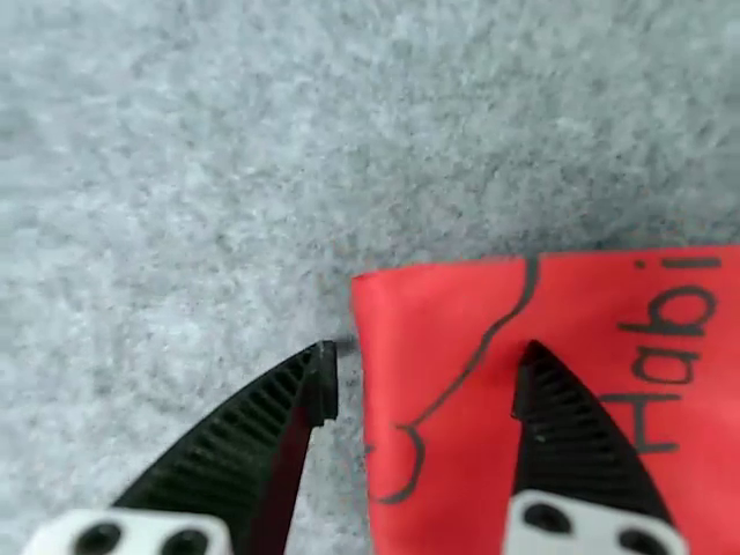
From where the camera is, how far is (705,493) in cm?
12.8

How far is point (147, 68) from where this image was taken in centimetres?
10.6

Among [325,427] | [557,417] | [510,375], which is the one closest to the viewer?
[557,417]

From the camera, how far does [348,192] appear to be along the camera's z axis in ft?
0.380

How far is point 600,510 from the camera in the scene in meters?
0.074

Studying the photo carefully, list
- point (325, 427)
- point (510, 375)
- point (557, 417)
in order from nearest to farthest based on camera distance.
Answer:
point (557, 417), point (510, 375), point (325, 427)

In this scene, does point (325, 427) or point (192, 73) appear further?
point (325, 427)

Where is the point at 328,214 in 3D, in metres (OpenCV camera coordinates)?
(-0.006, -0.013, 0.117)

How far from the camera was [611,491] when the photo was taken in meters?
0.080

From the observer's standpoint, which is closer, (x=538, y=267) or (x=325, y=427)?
(x=538, y=267)

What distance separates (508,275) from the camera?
10.8 centimetres

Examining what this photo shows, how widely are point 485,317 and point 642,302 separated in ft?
0.107

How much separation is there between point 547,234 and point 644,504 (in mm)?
60

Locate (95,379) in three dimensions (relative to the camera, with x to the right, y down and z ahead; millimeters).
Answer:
(-65, 27, 131)

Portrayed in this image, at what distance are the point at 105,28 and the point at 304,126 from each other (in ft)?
0.139

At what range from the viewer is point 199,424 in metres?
0.097

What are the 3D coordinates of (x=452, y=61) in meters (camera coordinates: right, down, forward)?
(0.019, -0.042, 0.107)

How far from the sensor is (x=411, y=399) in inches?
4.54

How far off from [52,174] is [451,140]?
0.280ft

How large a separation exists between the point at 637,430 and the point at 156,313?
0.379 ft

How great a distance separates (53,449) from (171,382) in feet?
0.126

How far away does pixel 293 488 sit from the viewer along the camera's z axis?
104 millimetres

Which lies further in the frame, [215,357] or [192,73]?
[215,357]
